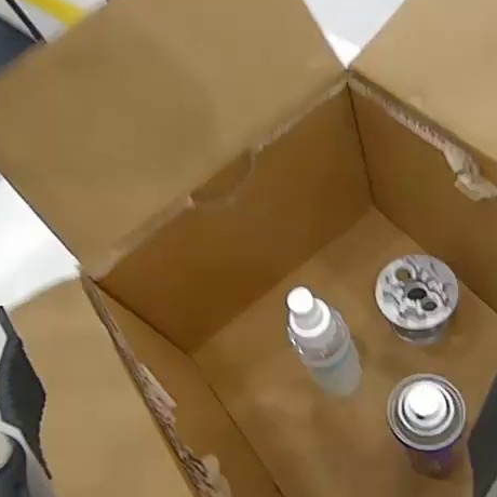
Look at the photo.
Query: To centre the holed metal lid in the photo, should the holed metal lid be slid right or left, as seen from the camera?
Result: Left
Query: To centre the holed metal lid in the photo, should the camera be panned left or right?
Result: Right
